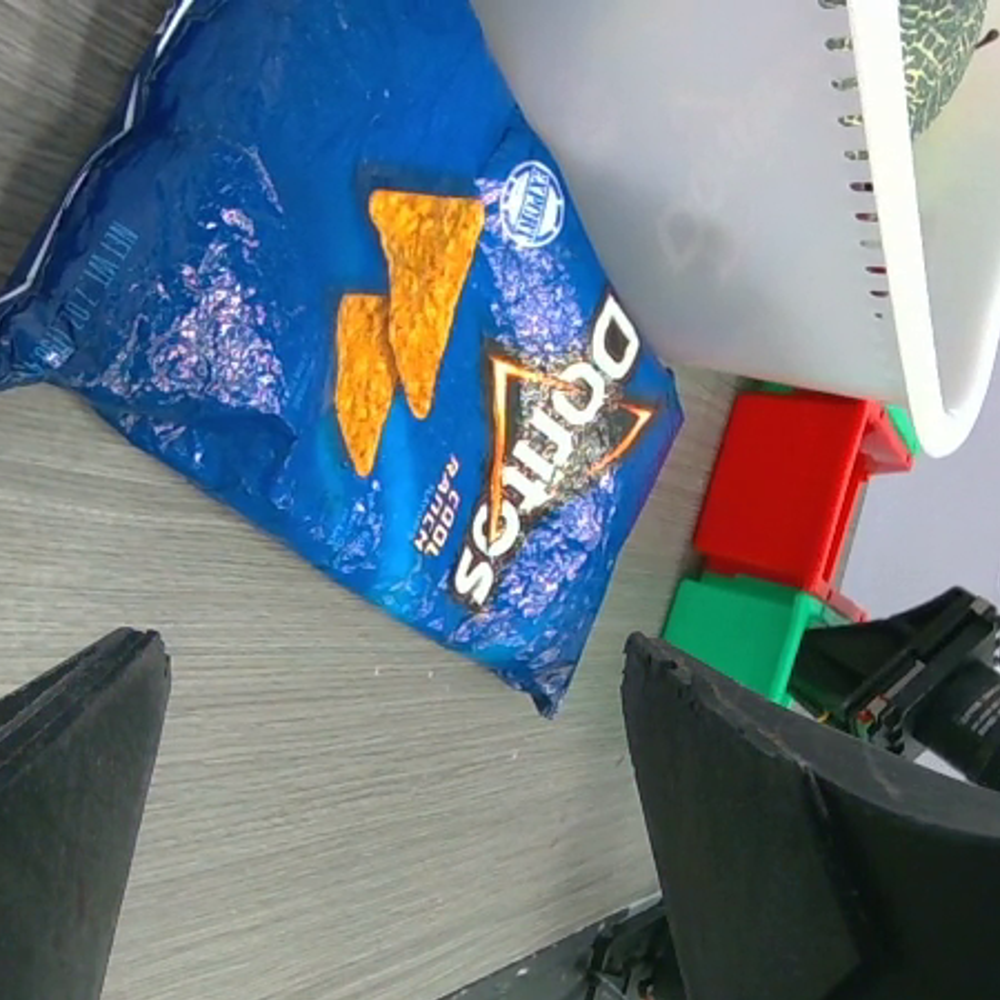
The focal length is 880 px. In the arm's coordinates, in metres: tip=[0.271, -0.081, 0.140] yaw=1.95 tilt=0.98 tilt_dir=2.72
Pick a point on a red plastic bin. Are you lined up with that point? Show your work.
Red plastic bin: pixel (801, 454)
Where the gripper would land if lowered vertically: (49, 522)
Offset right in the picture ≈ 0.412 m
Offset up in the picture ≈ -0.027 m (as if seen from straight overhead; perspective puts the point's pixel above the landing spot)
Picture right, in the arm's axes = (cos(yaw), sin(yaw)) = (cos(1.95), sin(1.95)) = (-0.370, 0.929)
Picture up, in the arm's axes = (-sin(yaw), cos(yaw)) = (-0.929, -0.370)
Move = offset right × picture right + offset up × picture up = 0.412 × (-0.370, 0.929) + (-0.027) × (-0.929, -0.370) = (-0.127, 0.393) m
New position = tip + move = (0.271, -0.081) + (-0.127, 0.393) = (0.144, 0.312) m
Length of the move = √((-0.127)² + 0.393²) = 0.413 m
Lined up (within 0.02 m)? 0.413 ≥ 0.02, so no
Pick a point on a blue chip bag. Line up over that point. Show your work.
Blue chip bag: pixel (214, 287)
Where the gripper would land if lowered vertically: (49, 522)
Offset right in the picture ≈ 0.029 m
Offset up in the picture ≈ 0.060 m
Picture right, in the arm's axes = (cos(yaw), sin(yaw)) = (cos(1.95), sin(1.95)) = (-0.370, 0.929)
Picture up, in the arm's axes = (-sin(yaw), cos(yaw)) = (-0.929, -0.370)
Move = offset right × picture right + offset up × picture up = 0.029 × (-0.370, 0.929) + 0.060 × (-0.929, -0.370) = (-0.066, 0.005) m
New position = tip + move = (0.271, -0.081) + (-0.066, 0.005) = (0.205, -0.076) m
Length of the move = √((-0.066)² + 0.005²) = 0.066 m
Lined up before moving (within 0.02 m)? 0.066 ≥ 0.02, so no
